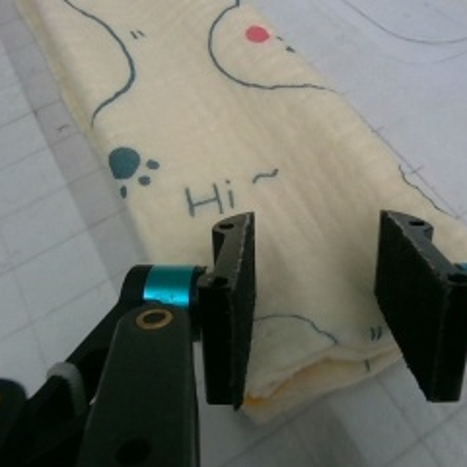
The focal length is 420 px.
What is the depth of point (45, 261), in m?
0.125
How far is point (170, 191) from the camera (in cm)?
10.4
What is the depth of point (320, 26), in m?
0.166
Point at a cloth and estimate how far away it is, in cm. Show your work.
Pixel: (224, 133)
Edges: (136, 225), (341, 97)
Span in the image = √((341 - 136)² + (225 - 97)²) = 242 px
Actual span ≈ 6.3 cm
Depth = focal length · actual span / span in the image = 420 · 6.3 / 242 = 10.9 cm
